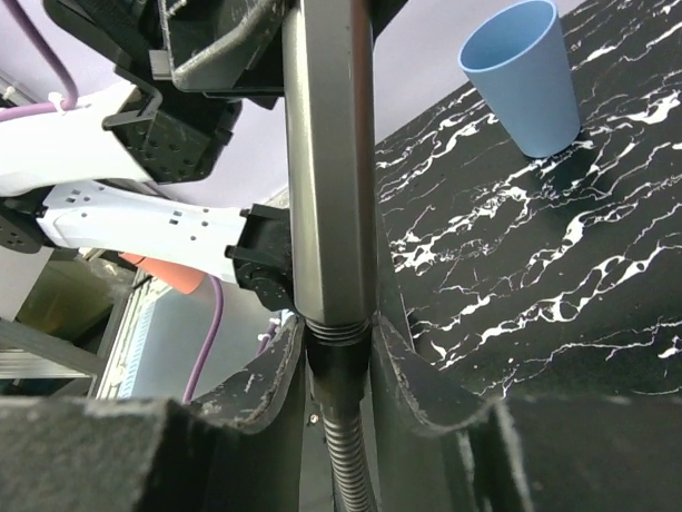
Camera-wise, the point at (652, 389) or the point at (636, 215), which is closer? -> point at (652, 389)
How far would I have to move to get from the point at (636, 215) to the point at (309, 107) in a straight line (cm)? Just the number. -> 35.0
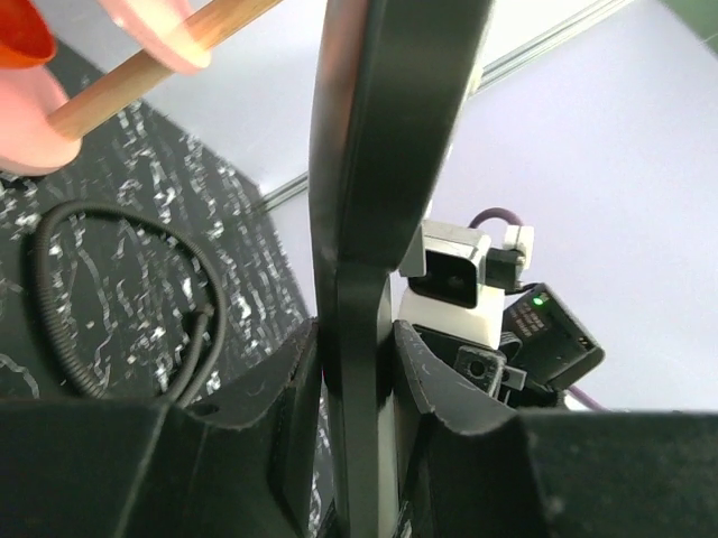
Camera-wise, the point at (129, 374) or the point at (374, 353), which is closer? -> point at (374, 353)
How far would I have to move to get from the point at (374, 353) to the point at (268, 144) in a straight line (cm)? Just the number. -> 86.8
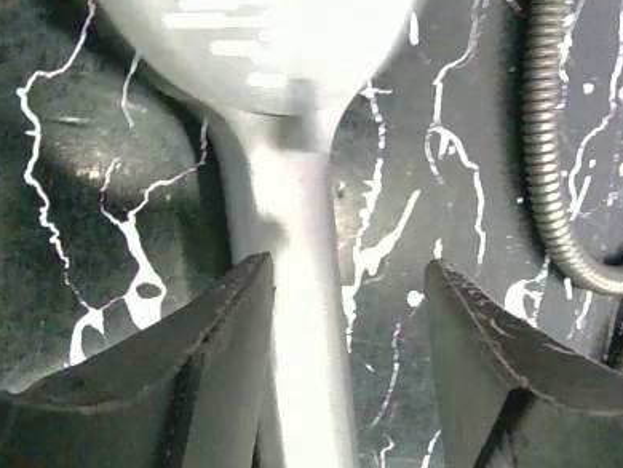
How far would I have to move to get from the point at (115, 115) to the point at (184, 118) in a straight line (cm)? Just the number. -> 1.8
